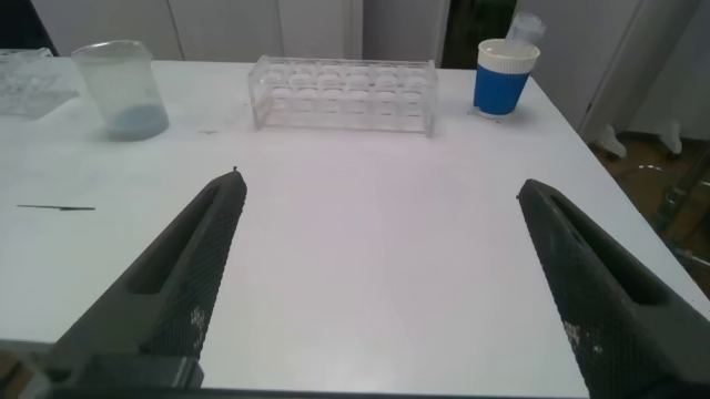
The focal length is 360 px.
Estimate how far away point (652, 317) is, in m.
0.07
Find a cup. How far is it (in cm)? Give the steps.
Pixel: (504, 71)
Endpoints: (503, 116), (508, 53)
Apparent size = √((508 - 503)² + (116 - 53)²) = 63 px
True size ≈ 8.6 cm
Depth = focal length × true size / apparent size = 360 × 8.6 / 63 = 49.1 cm
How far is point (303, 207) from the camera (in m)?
0.36
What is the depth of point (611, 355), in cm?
7.6
